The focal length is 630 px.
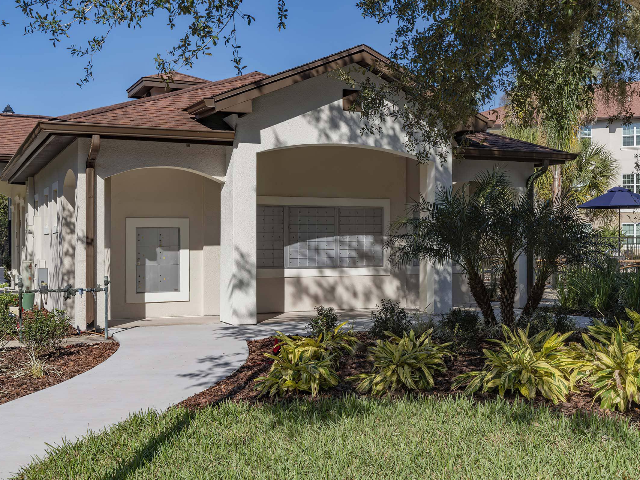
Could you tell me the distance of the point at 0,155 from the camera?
1740 centimetres

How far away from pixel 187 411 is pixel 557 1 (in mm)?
6881

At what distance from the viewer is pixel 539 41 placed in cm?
907

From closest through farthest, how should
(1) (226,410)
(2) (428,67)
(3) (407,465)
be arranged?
(3) (407,465) → (1) (226,410) → (2) (428,67)

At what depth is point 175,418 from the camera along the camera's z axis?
225 inches

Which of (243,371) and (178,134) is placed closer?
(243,371)

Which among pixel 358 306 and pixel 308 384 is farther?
pixel 358 306

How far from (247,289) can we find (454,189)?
6.12 metres

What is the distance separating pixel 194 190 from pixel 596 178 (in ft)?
70.1

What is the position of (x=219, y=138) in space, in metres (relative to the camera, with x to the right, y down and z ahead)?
(-1.76, -1.78, 11.11)

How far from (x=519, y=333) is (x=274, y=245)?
7.09 metres

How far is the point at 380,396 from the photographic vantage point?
21.4ft

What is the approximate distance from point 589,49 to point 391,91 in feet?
12.0

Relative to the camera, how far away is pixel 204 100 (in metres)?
10.9

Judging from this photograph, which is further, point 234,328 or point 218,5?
point 234,328

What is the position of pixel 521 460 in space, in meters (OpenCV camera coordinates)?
(1.43, 1.57, 4.49)

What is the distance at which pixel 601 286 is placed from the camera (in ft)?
40.5

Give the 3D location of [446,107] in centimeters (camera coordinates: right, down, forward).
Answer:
(188, -197, 936)

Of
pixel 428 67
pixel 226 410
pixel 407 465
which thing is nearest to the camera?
pixel 407 465

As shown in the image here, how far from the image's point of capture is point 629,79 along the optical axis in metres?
9.21

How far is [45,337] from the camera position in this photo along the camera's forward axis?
864 cm

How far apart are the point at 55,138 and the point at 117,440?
280 inches

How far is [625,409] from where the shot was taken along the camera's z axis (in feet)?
18.9
